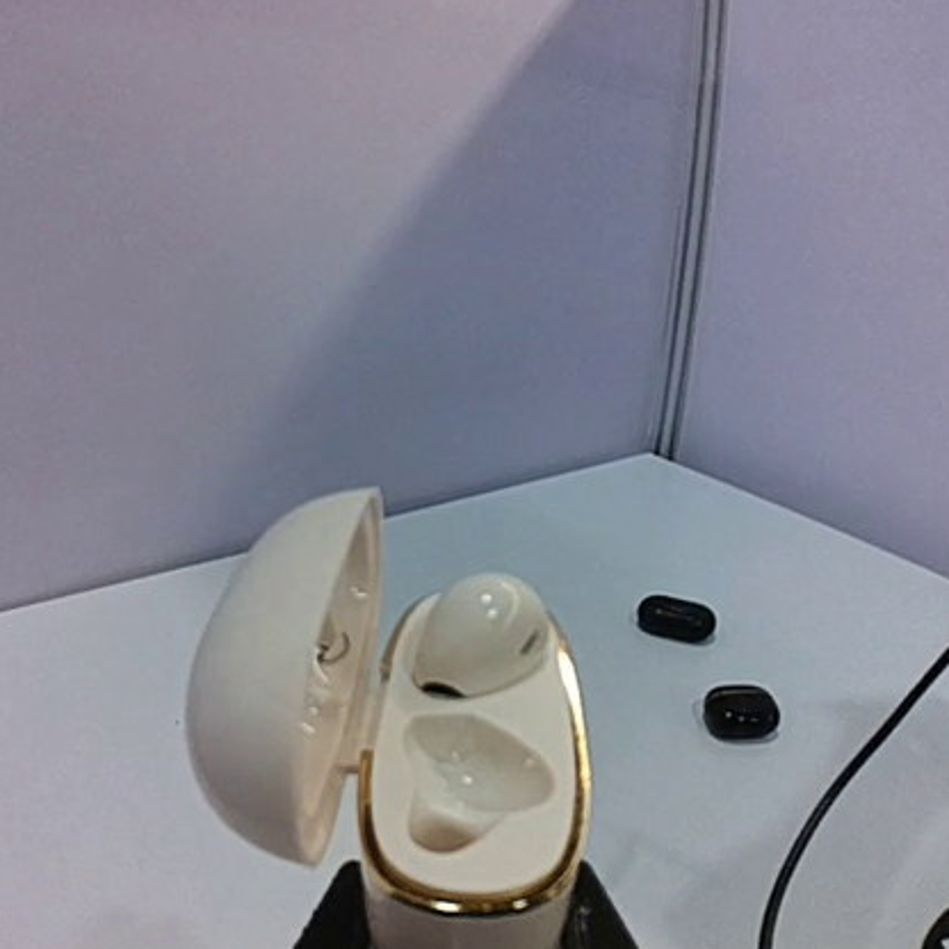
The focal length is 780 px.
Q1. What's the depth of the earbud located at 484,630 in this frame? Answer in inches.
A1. 3 in

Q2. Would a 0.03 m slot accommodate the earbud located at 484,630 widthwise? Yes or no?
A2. Yes

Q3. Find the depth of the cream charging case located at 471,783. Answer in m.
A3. 0.07 m

